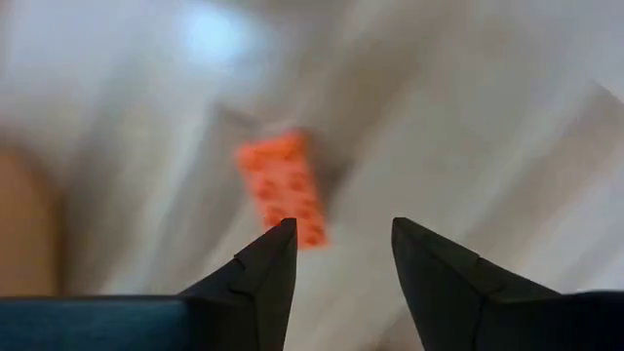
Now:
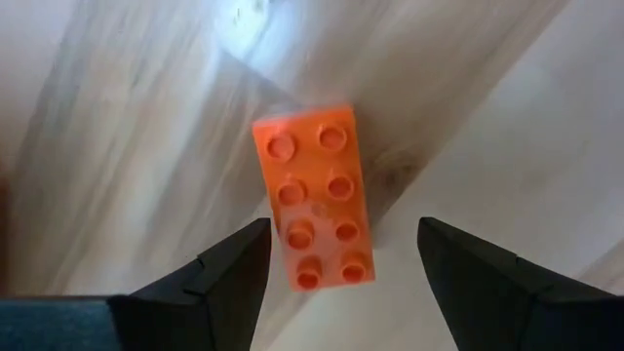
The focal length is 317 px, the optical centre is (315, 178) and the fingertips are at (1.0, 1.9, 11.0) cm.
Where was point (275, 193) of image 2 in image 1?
[254, 191]
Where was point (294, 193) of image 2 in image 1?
[268, 190]
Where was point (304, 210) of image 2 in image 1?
[274, 201]
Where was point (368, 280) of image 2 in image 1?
[323, 244]
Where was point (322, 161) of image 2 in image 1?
[285, 169]
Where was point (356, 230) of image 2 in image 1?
[313, 211]
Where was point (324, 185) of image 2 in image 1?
[286, 185]
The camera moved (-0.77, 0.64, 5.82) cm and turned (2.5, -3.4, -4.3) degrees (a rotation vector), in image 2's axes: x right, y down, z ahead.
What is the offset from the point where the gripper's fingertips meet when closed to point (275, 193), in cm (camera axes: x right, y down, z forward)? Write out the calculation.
In image 1: (254, 191)
Lens distortion: small
Corrected for the turn = (254, 191) rotated by (-2.5, 3.4, 4.3) degrees = (272, 201)
Shift in y = 201 - 193 = 8 px, too small to triangulate
Estimated depth ≈ 10.1 cm
Right of the camera = (x - centre x) × depth / focal length = (275 - 315) × 10.1 / 317 = -1.3 cm
Down from the camera = (y - centre y) × depth / focal length = (193 - 178) × 10.1 / 317 = 0.5 cm
Offset = (right, down, depth) - fingertips = (-1.3, 0.5, 10.1) - (1.0, 1.9, 11.0) = (-2.3, -1.4, -0.9) cm
Would the fingertips close on that exact spot? maybe
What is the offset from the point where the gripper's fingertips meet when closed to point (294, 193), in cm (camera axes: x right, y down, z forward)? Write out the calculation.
In image 1: (268, 190)
Lens distortion: small
Corrected for the turn = (268, 190) rotated by (-2.5, 3.4, 4.3) degrees = (286, 201)
Shift in x = 286 - 294 = -8 px, too small to triangulate
Estimated depth ≈ 10.2 cm
Right of the camera = (x - centre x) × depth / focal length = (294 - 315) × 10.2 / 317 = -0.7 cm
Down from the camera = (y - centre y) × depth / focal length = (193 - 178) × 10.2 / 317 = 0.5 cm
Offset = (right, down, depth) - fingertips = (-0.7, 0.5, 10.2) - (1.0, 1.9, 11.0) = (-1.7, -1.4, -0.8) cm
Would the fingertips close on that exact spot? maybe
